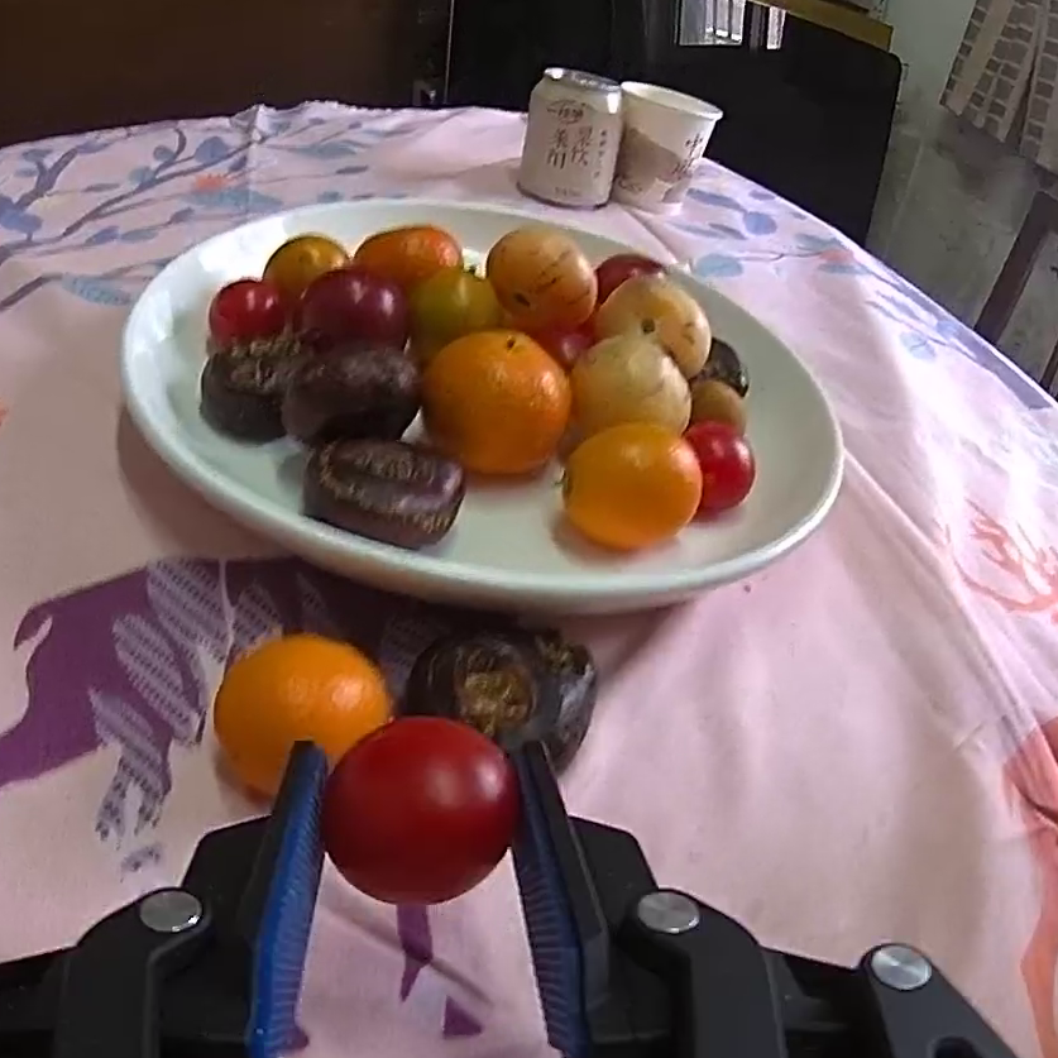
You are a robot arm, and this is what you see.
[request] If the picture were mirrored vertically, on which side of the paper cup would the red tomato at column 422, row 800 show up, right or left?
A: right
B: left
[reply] B
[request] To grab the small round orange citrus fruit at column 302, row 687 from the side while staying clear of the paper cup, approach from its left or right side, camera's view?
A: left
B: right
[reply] A
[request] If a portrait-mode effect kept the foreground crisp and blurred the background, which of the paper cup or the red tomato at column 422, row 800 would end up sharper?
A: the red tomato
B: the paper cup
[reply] A
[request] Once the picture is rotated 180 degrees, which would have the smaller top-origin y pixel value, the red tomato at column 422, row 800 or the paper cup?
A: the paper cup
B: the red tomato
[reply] B
